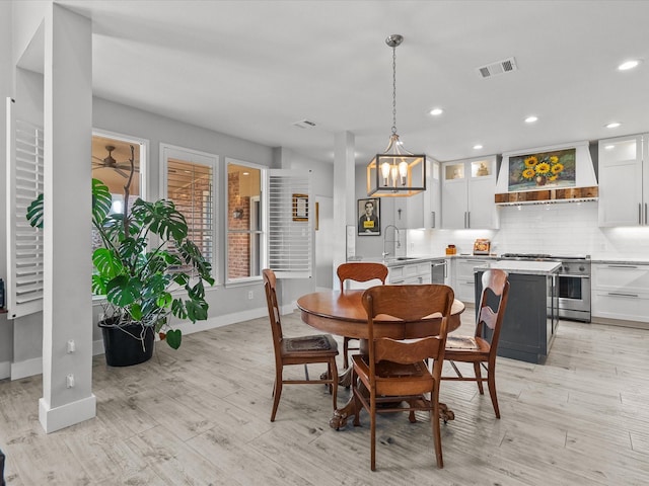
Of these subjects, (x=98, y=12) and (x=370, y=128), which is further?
(x=370, y=128)

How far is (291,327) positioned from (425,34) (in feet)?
12.1

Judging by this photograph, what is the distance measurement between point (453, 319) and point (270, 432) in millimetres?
1338

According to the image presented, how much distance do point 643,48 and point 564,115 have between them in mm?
1544

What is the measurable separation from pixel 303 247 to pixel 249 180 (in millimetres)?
1347

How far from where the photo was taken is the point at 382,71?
3.10 m

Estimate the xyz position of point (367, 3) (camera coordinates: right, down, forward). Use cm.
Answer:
(28, -153, 224)

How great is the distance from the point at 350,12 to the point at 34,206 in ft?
9.05

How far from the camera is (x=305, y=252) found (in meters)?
5.33

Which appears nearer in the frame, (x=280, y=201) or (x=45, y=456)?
(x=45, y=456)

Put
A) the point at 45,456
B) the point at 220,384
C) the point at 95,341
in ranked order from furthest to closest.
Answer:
the point at 95,341, the point at 220,384, the point at 45,456

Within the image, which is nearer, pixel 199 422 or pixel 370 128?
pixel 199 422

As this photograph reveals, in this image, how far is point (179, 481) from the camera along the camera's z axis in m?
1.76

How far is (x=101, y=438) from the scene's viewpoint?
2.13m

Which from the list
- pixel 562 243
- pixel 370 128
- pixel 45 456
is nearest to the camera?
pixel 45 456

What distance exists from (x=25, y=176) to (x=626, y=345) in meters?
6.21

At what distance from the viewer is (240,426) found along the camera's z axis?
2.27 metres

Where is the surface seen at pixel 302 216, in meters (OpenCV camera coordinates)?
(-0.34, -0.42, 5.43)

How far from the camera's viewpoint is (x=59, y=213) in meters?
2.22

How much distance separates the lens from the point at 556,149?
5.48 m

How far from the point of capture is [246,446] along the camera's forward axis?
6.76 feet

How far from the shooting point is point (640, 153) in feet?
16.0

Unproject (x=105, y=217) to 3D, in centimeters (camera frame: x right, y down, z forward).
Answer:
(-203, -24, 325)
